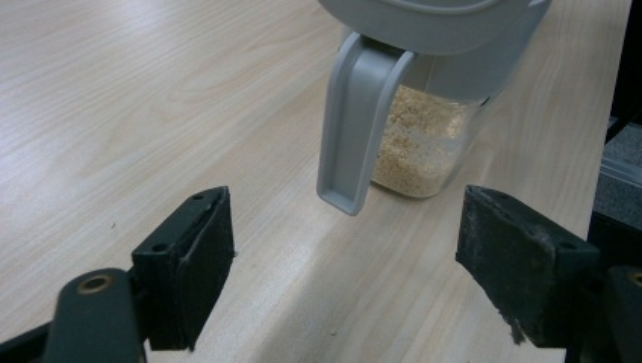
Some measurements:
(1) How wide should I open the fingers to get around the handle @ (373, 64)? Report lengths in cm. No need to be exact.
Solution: 2cm
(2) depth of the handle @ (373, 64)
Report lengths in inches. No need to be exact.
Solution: 4in
